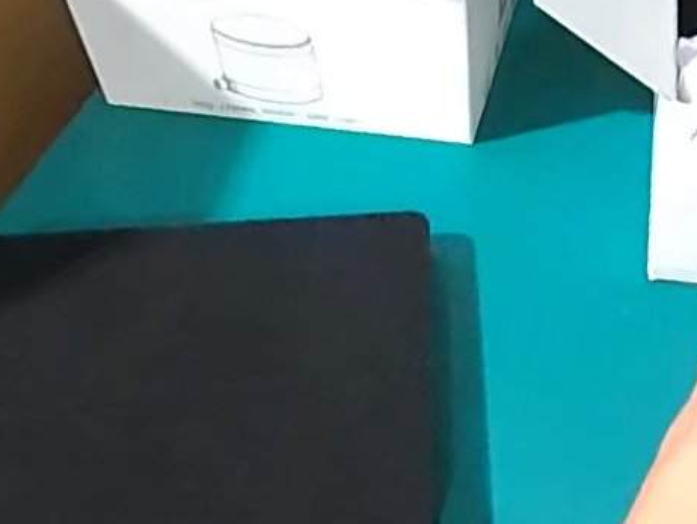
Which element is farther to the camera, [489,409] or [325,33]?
[325,33]

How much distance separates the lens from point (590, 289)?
0.47m

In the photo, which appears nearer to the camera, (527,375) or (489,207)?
(527,375)

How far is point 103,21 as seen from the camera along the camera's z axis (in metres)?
0.59

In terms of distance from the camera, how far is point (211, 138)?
0.63 meters

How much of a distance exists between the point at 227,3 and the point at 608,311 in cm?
29.5

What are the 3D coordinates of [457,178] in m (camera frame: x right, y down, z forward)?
(0.072, -0.055, 0.566)

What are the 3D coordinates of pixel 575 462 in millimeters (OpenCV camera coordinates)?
(107, 94, 408)

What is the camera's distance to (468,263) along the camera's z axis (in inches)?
19.10

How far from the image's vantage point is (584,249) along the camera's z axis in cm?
49.6

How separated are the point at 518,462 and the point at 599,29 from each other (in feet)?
0.69

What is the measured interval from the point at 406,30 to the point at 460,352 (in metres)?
0.20

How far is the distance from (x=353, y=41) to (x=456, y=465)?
0.26 meters

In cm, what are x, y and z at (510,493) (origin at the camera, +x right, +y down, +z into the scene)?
(7.5, 10.5, 40.2)

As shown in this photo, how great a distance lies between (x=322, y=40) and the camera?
21.06 inches

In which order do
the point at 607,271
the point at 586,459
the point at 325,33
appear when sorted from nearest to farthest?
the point at 586,459, the point at 607,271, the point at 325,33

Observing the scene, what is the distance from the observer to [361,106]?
572mm

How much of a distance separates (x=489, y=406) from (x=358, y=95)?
9.18 inches

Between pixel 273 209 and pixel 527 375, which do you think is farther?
pixel 273 209

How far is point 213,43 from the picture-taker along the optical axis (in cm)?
56.8

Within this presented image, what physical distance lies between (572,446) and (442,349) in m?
0.08

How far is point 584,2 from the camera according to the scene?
1.325 ft

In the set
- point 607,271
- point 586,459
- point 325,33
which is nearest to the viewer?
point 586,459
